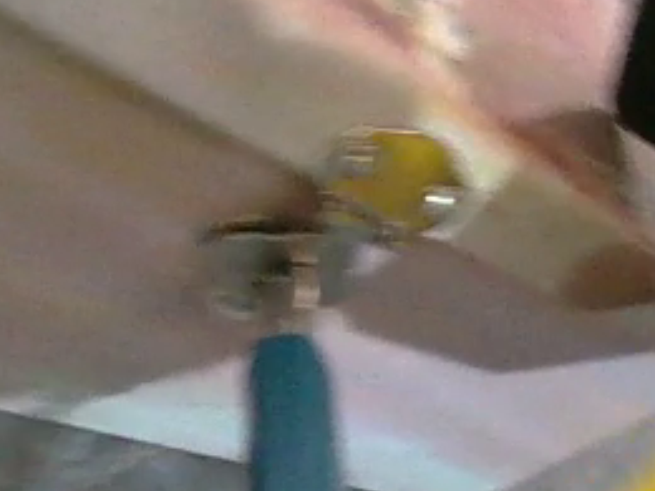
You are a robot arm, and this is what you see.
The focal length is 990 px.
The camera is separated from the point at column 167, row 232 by 12.0 cm.
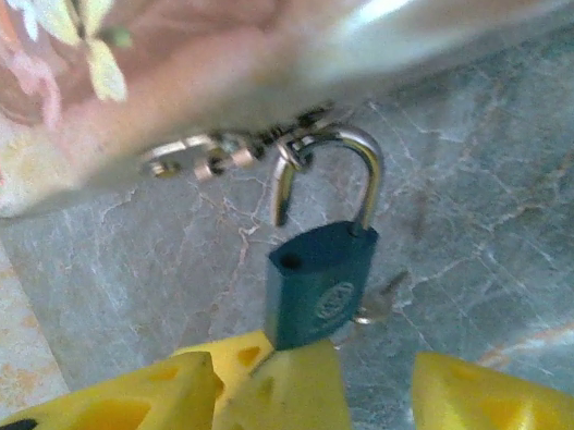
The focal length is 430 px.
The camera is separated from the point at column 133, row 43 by 6.7 cm.
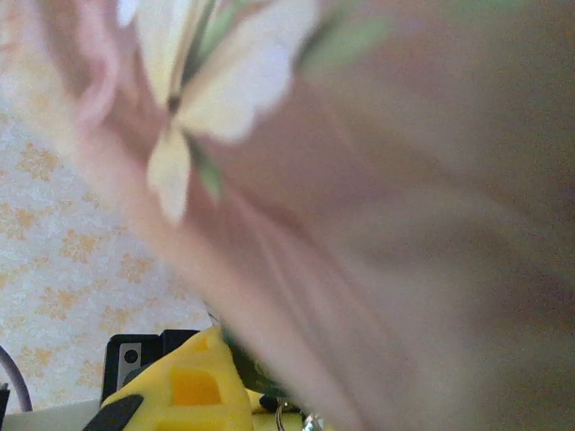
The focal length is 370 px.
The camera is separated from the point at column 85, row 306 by 60.5 cm.
